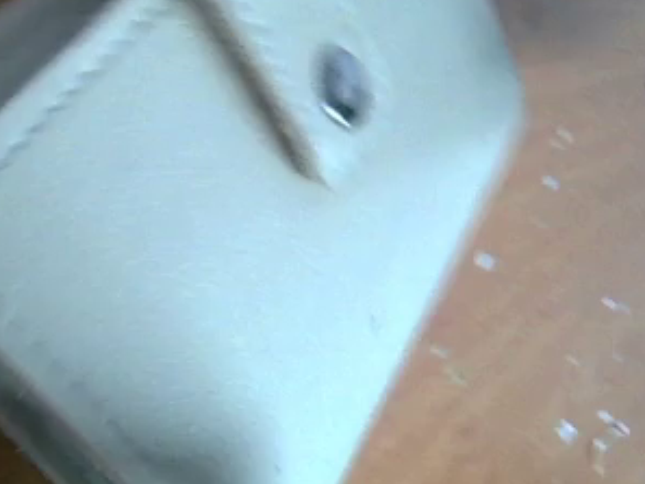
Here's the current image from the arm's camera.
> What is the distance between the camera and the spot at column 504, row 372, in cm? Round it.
Around 21cm.
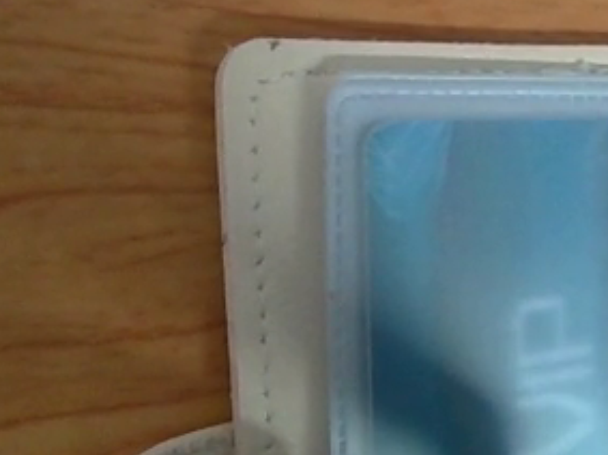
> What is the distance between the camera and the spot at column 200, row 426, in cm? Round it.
Around 10cm.
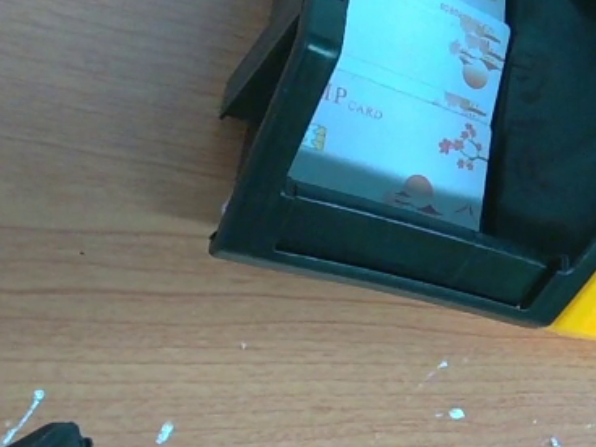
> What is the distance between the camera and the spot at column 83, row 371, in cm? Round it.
Around 18cm.
